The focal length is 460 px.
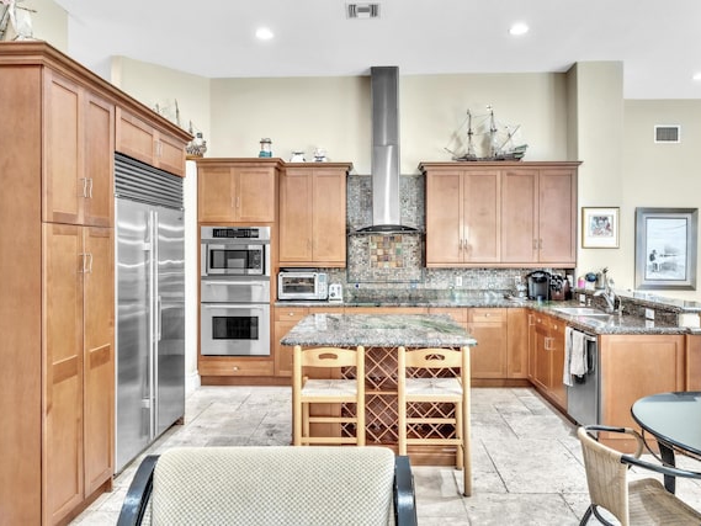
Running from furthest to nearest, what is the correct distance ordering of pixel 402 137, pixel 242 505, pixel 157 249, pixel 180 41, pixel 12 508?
1. pixel 402 137
2. pixel 180 41
3. pixel 157 249
4. pixel 12 508
5. pixel 242 505

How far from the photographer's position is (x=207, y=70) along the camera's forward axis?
5.28 meters

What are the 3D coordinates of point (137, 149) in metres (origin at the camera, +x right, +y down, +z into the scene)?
(-1.41, -0.75, 3.08)

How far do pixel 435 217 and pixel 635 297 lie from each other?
6.88 ft

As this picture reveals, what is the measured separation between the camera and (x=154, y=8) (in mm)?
3931

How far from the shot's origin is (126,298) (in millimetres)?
2912

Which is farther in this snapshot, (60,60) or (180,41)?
(180,41)

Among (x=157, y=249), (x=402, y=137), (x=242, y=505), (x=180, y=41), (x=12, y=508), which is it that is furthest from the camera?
(x=402, y=137)

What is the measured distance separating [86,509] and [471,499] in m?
2.15

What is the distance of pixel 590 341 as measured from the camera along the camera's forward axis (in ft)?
11.1

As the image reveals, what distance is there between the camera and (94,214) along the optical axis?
8.47ft

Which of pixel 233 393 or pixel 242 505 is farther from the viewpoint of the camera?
pixel 233 393

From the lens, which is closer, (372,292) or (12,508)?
(12,508)

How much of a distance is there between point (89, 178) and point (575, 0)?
3.89m

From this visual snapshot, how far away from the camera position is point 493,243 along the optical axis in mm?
5121

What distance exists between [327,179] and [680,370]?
367 centimetres

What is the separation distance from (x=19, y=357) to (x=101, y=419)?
678 mm

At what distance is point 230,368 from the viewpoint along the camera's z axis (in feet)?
16.3

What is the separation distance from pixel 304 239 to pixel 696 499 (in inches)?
155

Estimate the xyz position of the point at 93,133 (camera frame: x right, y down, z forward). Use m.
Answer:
(-1.43, -0.72, 2.59)

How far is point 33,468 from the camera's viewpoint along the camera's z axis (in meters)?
2.18

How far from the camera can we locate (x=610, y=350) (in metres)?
3.27

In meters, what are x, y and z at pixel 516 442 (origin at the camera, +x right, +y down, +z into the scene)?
(1.25, 1.35, 3.45)
